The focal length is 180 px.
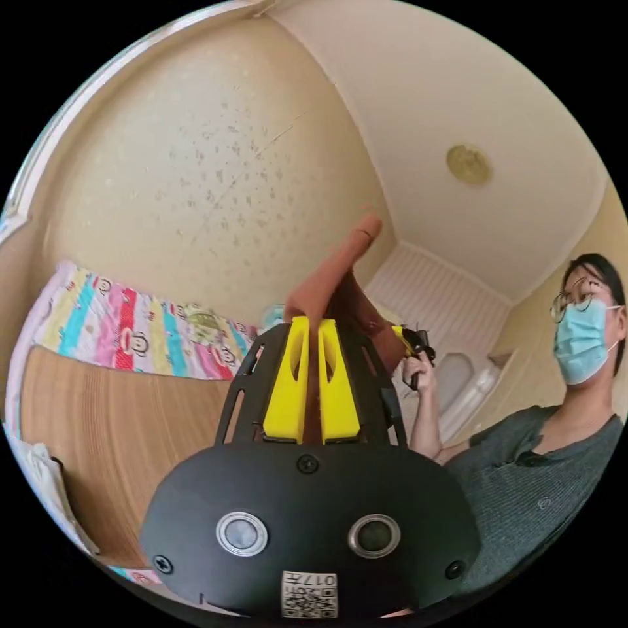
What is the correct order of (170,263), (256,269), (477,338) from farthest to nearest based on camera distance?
(477,338) > (256,269) > (170,263)

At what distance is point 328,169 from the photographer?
1.930 metres

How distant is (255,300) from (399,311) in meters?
3.109

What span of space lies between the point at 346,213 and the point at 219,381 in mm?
2809

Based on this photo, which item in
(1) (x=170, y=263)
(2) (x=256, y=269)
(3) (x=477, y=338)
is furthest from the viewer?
(3) (x=477, y=338)

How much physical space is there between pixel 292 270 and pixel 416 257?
3.261 meters

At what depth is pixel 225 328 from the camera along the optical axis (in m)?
2.146

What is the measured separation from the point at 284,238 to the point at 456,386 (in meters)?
4.226

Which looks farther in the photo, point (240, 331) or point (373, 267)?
point (373, 267)

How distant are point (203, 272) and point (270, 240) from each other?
0.892 metres

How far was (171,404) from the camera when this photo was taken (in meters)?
0.899

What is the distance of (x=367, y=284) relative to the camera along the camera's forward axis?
4.305 m

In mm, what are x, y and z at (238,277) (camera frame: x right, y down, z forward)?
(-998, -542, 2132)

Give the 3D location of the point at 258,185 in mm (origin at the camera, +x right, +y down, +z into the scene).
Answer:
(-639, -1443, 1597)

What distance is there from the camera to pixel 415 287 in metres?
3.930

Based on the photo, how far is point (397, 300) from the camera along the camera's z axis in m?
4.045

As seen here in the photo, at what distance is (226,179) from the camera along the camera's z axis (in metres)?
1.362

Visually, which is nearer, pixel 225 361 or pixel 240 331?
pixel 225 361

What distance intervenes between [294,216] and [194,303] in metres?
1.636

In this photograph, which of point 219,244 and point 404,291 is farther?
point 404,291

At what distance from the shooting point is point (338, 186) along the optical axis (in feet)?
7.150

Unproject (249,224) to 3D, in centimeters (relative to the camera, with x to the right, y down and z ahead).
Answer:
(-77.3, -107.5, 182.0)

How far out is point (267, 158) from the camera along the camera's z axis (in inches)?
57.20
